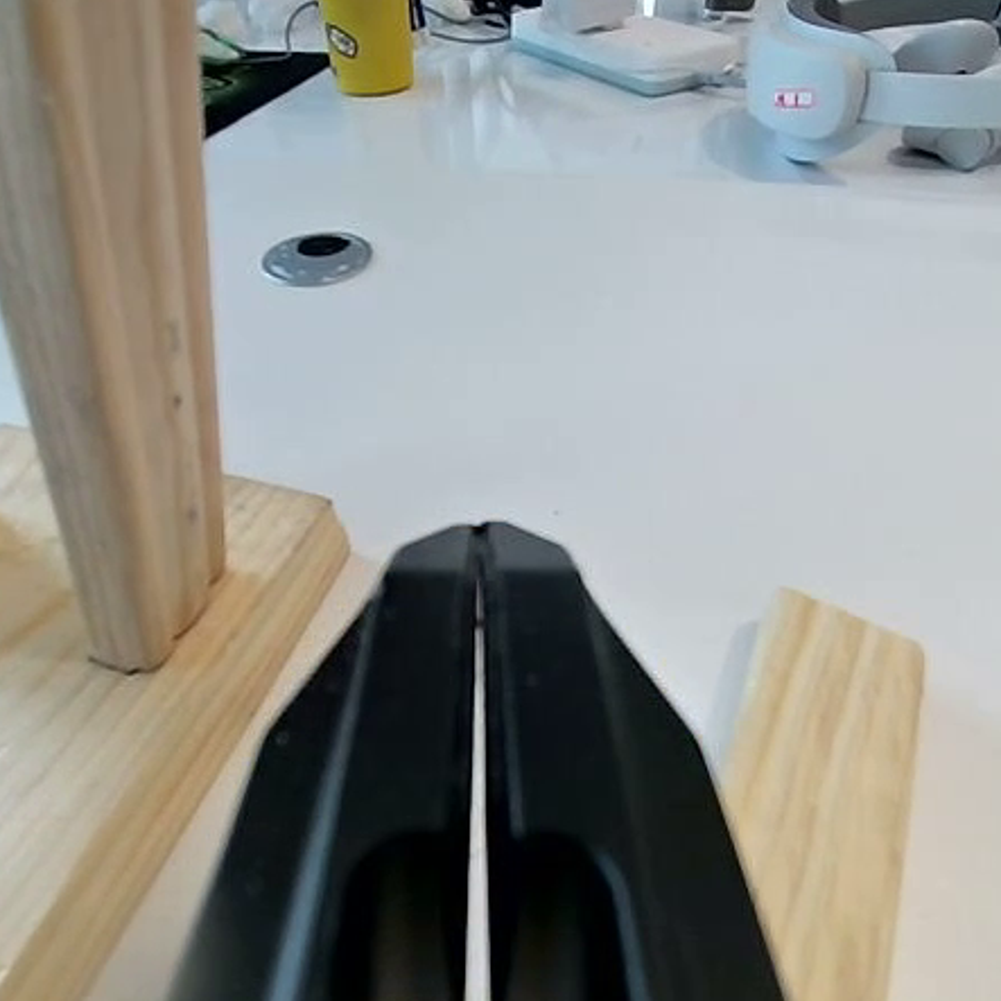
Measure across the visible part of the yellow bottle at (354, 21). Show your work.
Physical size ≈ 6.6 cm
Edges: (325, 22), (406, 20)
Size in pixels = sqrt((406 - 325)^2 + (22 - 20)^2) = 81 px
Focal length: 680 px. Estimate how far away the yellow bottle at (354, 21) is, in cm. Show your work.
Depth = focal length * physical size / size in pixels = 680 * 6.6 / 81 = 55.4 cm
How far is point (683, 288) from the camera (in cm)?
32.8
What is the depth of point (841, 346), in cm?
28.5
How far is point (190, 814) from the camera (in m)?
0.163
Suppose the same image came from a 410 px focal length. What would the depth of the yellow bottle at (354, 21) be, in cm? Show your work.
Depth = focal length * physical size / size in pixels = 410 * 6.6 / 81 = 33.4 cm
